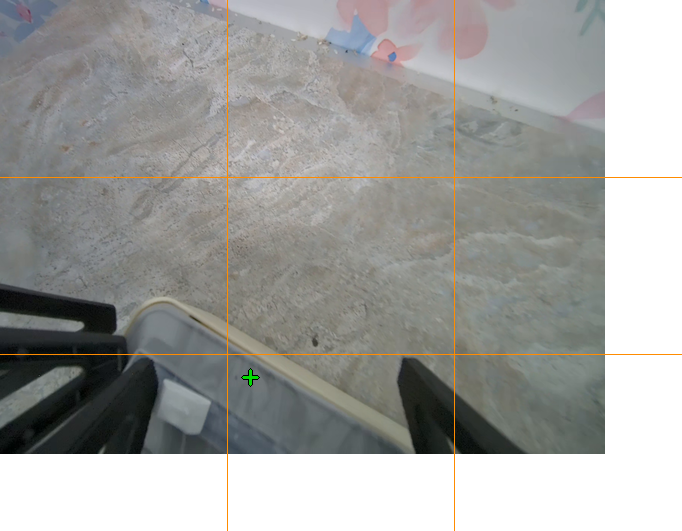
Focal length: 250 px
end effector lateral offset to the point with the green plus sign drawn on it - 0.014 m left
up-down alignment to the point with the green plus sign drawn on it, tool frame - 0.008 m down
